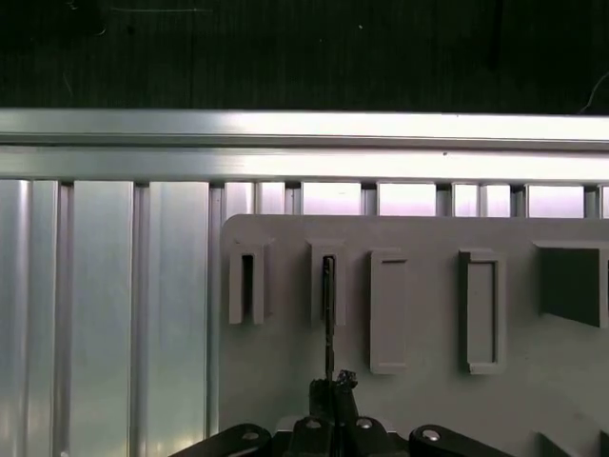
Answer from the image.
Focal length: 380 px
Hey, which is nearer the camera, point (x=69, y=66) or point (x=139, y=344)? point (x=139, y=344)
Hey, which is nearer the camera, point (x=236, y=89) or point (x=233, y=185)? point (x=233, y=185)
For this image, determine the depth of point (x=439, y=265). Write numbers in words. nineteen centimetres
How far apart, point to point, are point (x=236, y=89) and point (x=439, y=265)? Write numbers in words. ninety-six centimetres
please estimate depth for point (x=520, y=386)
Write numbers in words. nineteen centimetres
Could you estimate how far point (x=608, y=167) is from the camera? Write numbers in words. twenty centimetres
